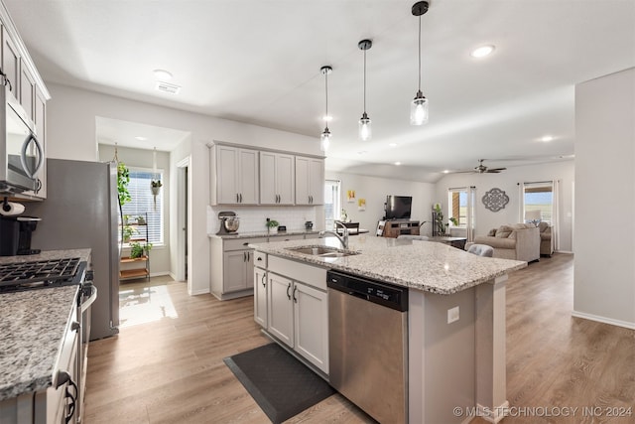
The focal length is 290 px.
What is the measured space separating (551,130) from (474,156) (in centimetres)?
245

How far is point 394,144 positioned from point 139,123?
15.9ft

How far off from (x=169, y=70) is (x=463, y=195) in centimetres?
1087

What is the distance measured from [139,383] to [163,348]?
22.0 inches

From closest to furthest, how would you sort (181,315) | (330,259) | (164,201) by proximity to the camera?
1. (330,259)
2. (181,315)
3. (164,201)

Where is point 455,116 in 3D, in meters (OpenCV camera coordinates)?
(2.18, -1.50, 4.50)

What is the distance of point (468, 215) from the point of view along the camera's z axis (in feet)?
35.2

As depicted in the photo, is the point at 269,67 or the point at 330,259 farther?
the point at 269,67

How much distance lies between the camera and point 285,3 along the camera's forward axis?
2.04 metres

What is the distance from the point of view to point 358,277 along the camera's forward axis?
5.81ft

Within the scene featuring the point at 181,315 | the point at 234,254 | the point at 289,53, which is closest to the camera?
the point at 289,53

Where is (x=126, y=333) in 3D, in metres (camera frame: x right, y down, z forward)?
(-2.00, 1.27, 2.99)

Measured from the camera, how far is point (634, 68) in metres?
2.97

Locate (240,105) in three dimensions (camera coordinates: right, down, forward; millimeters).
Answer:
(-1074, -1482, 3980)

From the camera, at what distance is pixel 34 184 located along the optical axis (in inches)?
73.9

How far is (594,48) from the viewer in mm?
2613

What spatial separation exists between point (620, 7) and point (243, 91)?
11.3 feet

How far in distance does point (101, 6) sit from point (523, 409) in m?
4.00

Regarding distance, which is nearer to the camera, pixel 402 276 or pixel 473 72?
pixel 402 276

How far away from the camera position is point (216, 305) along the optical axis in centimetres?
384

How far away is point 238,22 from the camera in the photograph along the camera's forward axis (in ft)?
7.37

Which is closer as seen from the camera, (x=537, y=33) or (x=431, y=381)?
(x=431, y=381)

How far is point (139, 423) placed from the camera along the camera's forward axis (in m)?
1.74
